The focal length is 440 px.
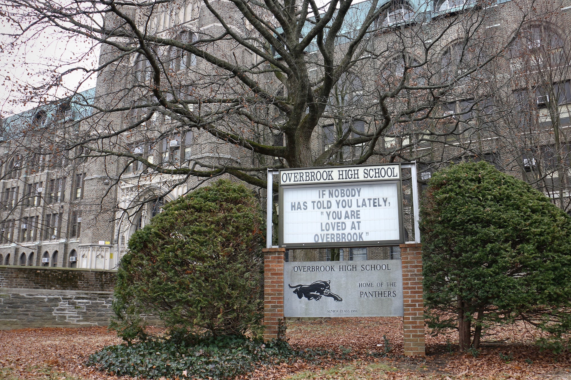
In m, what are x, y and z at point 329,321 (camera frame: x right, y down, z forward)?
(1.66, 4.91, 16.50)

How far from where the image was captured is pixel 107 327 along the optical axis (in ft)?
56.3

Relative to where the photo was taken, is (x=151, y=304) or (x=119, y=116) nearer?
(x=151, y=304)

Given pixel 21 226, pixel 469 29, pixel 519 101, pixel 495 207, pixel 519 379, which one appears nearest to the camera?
pixel 519 379

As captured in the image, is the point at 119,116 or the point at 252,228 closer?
the point at 252,228

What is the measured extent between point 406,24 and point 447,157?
5024 millimetres

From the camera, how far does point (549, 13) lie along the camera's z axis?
13.4 metres

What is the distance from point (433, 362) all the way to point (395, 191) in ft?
9.97

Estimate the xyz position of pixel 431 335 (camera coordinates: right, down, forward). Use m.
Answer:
(2.84, 2.83, 8.58)

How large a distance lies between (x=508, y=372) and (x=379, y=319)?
1112 cm

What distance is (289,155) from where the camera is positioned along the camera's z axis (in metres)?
13.2

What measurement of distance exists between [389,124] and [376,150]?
5.56 m

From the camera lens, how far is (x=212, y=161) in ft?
78.8

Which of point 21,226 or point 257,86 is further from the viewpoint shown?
point 21,226

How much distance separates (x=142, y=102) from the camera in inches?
668

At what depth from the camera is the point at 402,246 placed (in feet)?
25.9

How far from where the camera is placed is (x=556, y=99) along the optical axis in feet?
53.6

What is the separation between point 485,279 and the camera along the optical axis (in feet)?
23.3

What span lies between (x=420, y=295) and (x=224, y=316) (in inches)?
134

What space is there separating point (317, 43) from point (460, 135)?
13.1 metres

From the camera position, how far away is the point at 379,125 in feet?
54.7

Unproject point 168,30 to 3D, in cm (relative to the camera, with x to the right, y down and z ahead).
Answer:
(-429, -587, 1630)

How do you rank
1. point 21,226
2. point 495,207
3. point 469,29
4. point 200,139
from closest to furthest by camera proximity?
point 495,207
point 469,29
point 200,139
point 21,226
